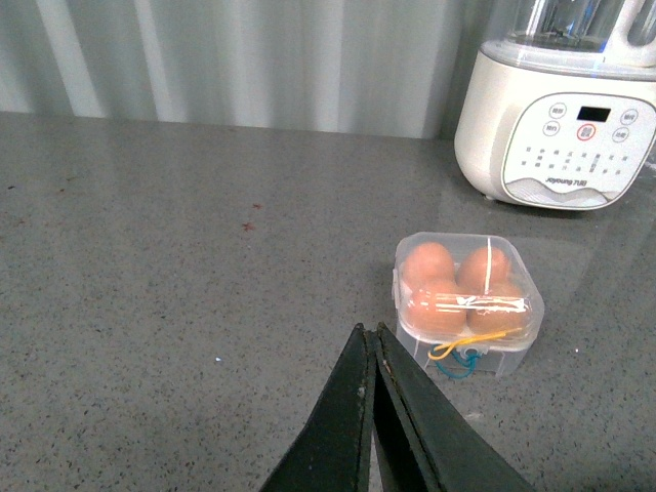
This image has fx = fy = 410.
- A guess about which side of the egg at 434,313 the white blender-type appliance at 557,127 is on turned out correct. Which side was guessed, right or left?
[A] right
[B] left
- [A] right
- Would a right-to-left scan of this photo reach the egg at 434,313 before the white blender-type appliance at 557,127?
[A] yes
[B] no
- [B] no
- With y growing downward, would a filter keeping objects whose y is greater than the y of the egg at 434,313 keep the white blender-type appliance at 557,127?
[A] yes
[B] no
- [B] no
